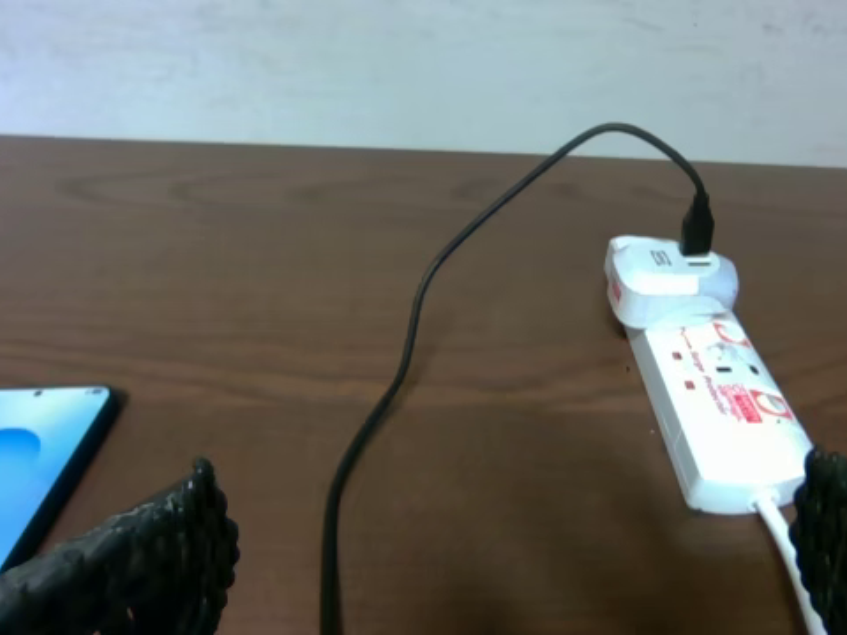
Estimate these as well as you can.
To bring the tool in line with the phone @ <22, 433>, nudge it left.
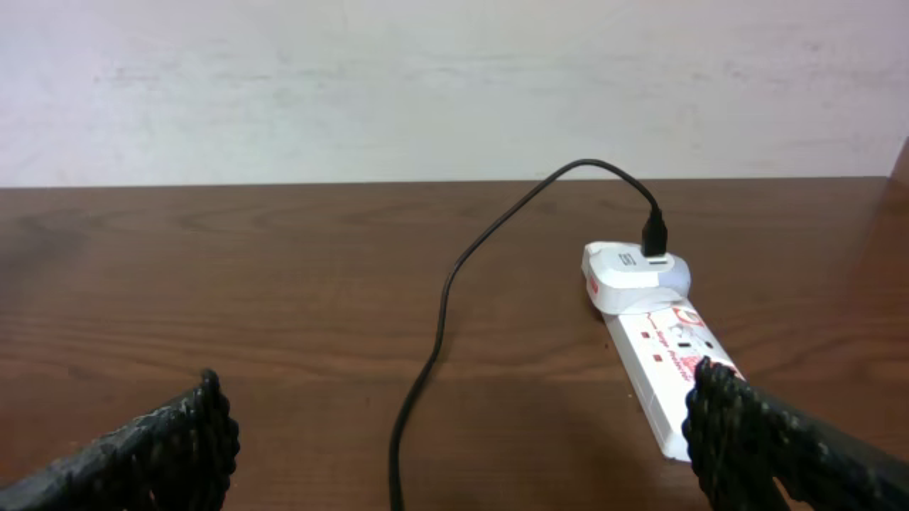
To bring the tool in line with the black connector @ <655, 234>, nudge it right.
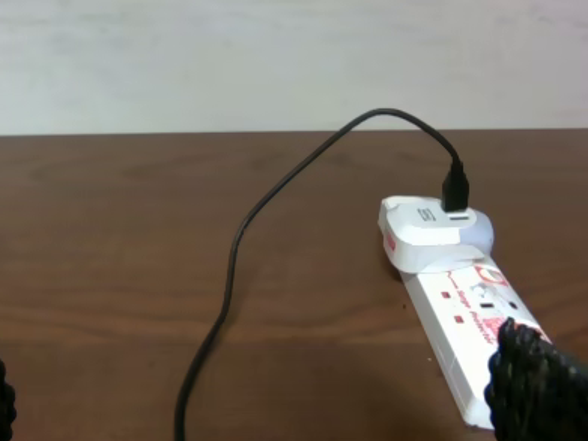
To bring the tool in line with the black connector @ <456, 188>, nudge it right.
